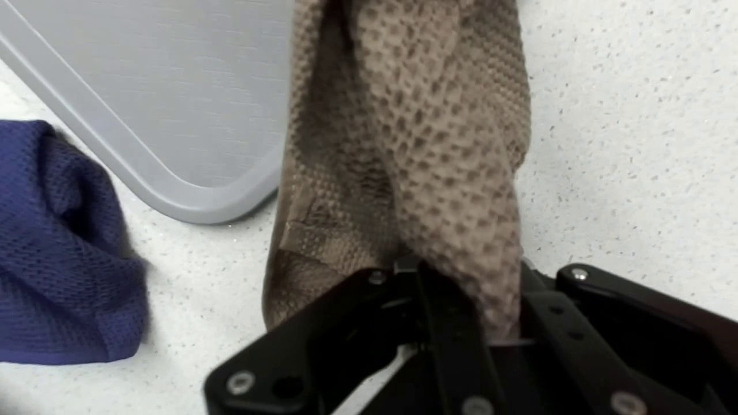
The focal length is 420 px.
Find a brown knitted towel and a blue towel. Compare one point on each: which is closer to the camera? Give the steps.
Brown knitted towel: at (408, 133), depth: about 11.0 cm
Blue towel: at (72, 291), depth: about 26.9 cm
Compare the depths: 11.0 < 26.9
Answer: brown knitted towel
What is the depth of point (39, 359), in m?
0.26
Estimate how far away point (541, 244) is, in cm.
27.4
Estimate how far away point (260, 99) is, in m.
0.26
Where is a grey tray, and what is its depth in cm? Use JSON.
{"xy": [157, 72], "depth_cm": 25.9}
